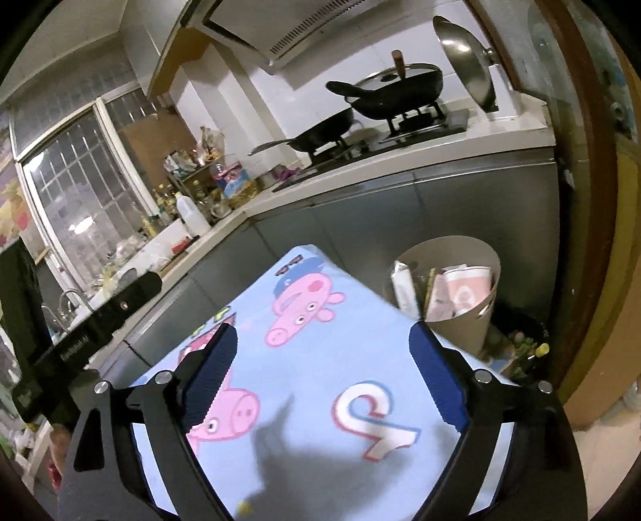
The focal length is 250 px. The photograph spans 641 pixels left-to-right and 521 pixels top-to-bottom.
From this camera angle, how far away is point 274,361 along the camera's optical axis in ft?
1.235

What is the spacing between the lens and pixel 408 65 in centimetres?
44.5

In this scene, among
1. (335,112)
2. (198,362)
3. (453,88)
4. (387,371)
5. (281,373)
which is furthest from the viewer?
(335,112)

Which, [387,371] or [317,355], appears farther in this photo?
[317,355]

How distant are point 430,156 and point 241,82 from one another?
1246mm

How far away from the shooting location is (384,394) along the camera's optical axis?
9.89 inches

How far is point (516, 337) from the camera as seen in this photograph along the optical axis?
58.4cm

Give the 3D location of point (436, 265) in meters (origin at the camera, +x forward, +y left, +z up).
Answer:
(0.482, -0.241, -0.009)

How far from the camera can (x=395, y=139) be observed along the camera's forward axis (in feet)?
2.212

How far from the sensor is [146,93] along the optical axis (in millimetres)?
1030

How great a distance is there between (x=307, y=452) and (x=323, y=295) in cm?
27.9

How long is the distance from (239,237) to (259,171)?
0.564m

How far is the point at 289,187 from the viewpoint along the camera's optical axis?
2.976 ft

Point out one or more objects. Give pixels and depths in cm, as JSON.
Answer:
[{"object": "bin", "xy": [476, 316], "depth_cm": 31.0}, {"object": "dark container", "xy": [521, 341], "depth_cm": 56.6}, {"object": "paper cup", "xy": [466, 290], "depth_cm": 35.9}, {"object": "white packet", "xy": [402, 287], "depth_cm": 40.4}]

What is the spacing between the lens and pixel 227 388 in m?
0.366

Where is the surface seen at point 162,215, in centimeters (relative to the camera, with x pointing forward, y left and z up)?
(127.1, 98.7, 28.2)

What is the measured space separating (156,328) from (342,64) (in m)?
1.375

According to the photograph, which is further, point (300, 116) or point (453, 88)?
point (300, 116)
